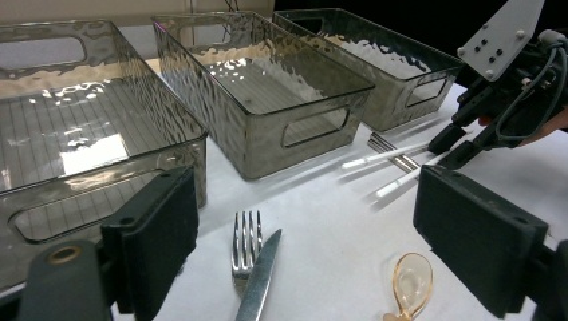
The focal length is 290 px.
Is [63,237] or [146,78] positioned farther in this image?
[146,78]

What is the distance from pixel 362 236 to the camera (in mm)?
251

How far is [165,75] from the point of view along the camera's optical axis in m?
0.399

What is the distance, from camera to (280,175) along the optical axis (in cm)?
29.3

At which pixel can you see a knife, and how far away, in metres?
(259, 281), 0.202 metres

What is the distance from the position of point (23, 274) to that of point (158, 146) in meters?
0.150

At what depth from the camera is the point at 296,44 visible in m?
0.387

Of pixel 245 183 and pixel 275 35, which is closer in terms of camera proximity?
pixel 245 183

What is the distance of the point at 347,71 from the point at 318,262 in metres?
0.212

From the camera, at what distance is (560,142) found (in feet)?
1.406

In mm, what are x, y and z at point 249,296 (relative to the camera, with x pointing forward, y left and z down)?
(193, 23, 90)

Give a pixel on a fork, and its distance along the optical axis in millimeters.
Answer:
(247, 249), 222 millimeters

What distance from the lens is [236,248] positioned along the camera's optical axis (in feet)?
0.722

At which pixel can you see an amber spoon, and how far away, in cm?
[410, 284], 22.2 cm

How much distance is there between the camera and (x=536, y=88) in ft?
0.845

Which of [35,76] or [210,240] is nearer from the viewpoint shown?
[210,240]

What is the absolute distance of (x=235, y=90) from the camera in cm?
40.7

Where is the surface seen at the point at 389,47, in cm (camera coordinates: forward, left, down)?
(48.6, -17.7, -19.1)

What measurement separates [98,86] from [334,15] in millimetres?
427
